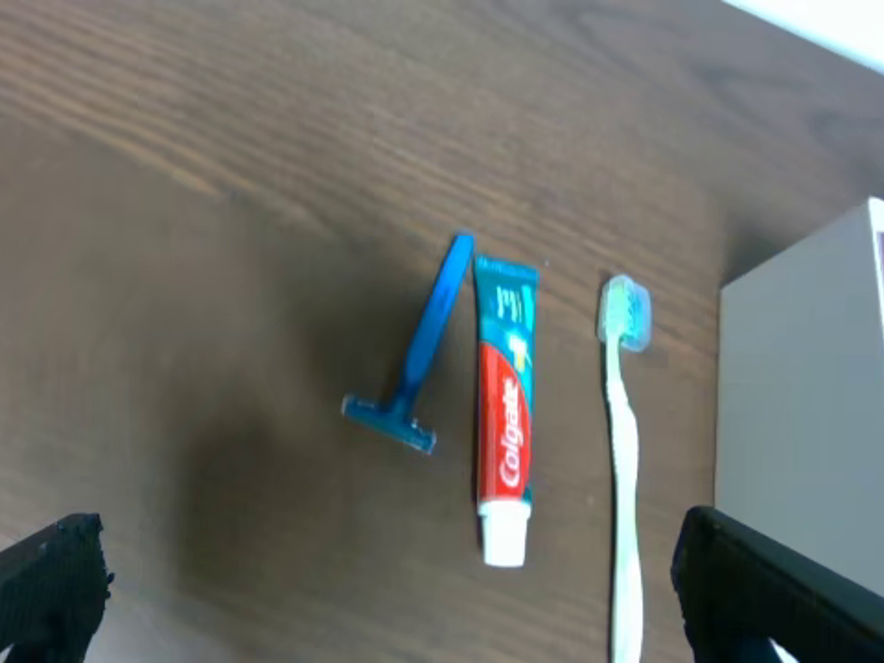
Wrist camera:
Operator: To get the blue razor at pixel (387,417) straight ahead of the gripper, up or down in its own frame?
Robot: down
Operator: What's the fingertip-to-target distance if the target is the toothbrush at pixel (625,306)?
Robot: 250 millimeters
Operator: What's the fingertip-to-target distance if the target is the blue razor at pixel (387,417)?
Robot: 169 millimeters
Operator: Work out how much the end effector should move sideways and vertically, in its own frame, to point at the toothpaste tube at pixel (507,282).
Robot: right 65 millimeters, then down 38 millimeters
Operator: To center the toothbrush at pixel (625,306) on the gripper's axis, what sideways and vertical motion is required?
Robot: right 126 millimeters, then down 50 millimeters
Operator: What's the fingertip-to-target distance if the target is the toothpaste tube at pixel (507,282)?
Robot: 224 millimeters
